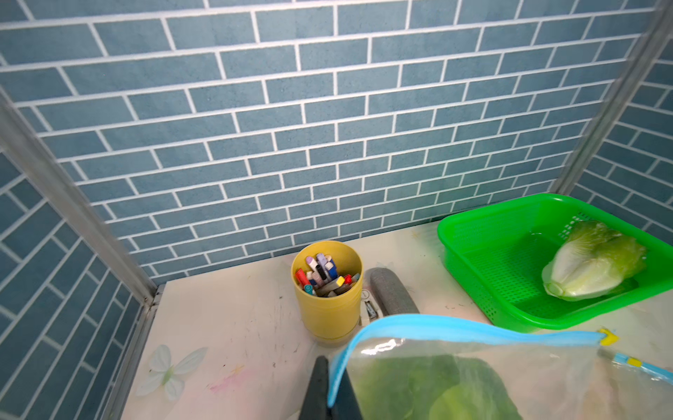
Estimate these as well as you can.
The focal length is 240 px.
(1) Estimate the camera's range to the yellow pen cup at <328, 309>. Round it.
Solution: 35 cm
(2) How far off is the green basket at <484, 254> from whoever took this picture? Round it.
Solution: 58 cm
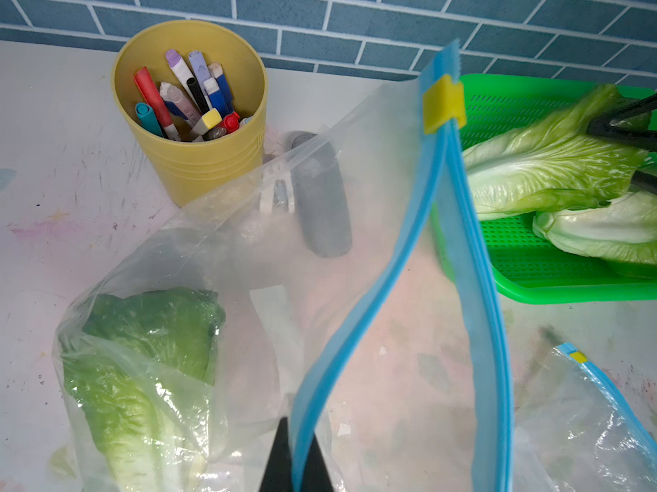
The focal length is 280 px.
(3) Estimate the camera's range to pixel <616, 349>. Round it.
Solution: 42 cm
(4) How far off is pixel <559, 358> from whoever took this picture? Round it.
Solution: 39 cm
